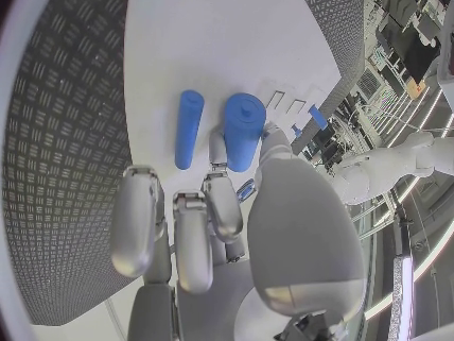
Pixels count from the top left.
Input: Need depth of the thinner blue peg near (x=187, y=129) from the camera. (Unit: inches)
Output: 3 in
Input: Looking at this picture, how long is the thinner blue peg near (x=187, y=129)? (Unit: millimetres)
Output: 54 mm
